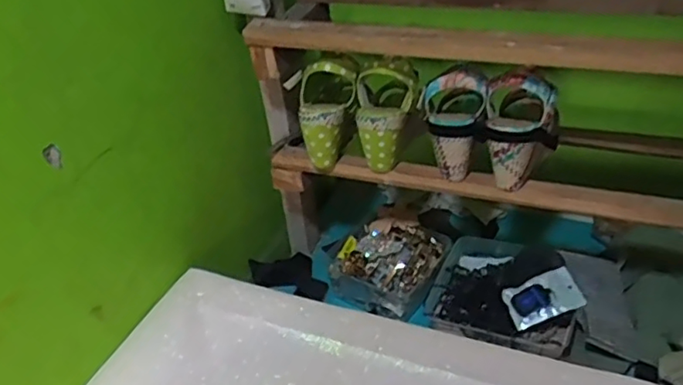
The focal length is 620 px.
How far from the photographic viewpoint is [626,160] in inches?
34.43

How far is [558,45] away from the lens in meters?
0.66

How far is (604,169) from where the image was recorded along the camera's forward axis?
0.90 meters

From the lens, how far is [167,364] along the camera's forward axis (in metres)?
0.73

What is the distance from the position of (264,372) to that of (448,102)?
46.1cm

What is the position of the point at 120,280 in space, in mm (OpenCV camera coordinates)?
(-272, 108, 762)

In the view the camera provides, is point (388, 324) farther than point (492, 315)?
No

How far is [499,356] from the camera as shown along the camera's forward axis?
0.69 meters

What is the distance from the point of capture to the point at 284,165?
90.4 centimetres

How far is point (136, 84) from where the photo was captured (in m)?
0.75

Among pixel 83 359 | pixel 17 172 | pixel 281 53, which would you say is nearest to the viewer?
pixel 17 172

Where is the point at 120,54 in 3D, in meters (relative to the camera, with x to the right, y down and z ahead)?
(-0.254, -0.158, 0.712)

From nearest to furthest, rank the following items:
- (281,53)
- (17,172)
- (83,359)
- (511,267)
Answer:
(17,172) → (83,359) → (281,53) → (511,267)

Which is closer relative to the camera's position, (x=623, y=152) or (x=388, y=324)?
(x=388, y=324)

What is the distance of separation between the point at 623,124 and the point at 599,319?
0.35m

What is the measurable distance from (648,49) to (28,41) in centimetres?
60.7

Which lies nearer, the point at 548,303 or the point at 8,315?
the point at 8,315

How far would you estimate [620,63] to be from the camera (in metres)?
0.65

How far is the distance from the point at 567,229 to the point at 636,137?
0.23 metres

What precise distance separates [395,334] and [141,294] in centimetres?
33.4

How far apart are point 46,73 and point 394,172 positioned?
43.6 centimetres

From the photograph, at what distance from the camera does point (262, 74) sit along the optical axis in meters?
0.85

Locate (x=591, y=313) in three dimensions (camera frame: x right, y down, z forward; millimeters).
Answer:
(335, 162, 832)
